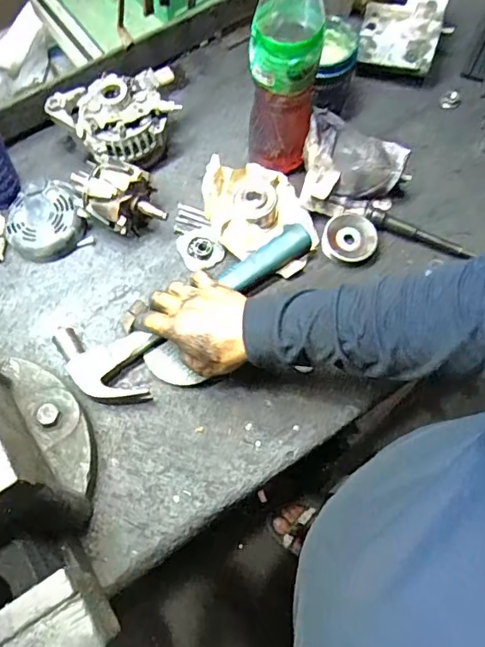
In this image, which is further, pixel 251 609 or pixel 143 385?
pixel 251 609

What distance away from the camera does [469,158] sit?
0.764 meters

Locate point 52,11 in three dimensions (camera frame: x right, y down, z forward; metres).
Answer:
(-0.341, -0.557, 0.919)

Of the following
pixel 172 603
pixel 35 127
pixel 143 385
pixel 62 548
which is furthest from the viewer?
pixel 172 603

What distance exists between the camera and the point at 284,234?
643mm

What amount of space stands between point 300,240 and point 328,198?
0.078 meters

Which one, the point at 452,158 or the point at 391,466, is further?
the point at 452,158

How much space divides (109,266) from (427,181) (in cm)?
44.1

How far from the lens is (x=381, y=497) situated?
1.148 ft

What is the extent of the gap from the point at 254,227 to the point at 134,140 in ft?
0.614

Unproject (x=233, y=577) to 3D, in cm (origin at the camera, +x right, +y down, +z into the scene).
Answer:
(-2.2, 59.6, 120.8)

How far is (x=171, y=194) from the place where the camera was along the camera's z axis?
27.21 inches

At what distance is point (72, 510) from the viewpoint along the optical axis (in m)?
0.493

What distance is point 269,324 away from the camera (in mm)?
520

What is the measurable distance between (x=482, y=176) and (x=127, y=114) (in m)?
0.487

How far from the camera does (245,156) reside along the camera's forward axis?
28.74 inches

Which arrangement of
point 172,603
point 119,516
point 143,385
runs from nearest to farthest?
1. point 119,516
2. point 143,385
3. point 172,603

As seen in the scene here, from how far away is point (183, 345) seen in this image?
54.6cm

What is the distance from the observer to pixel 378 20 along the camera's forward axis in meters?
0.746

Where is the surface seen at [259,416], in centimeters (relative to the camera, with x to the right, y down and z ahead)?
(1.9, 10.7, 60.2)

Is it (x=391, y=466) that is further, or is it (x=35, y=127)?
(x=35, y=127)

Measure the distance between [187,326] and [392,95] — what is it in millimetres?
489

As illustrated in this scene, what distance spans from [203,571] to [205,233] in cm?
88.2
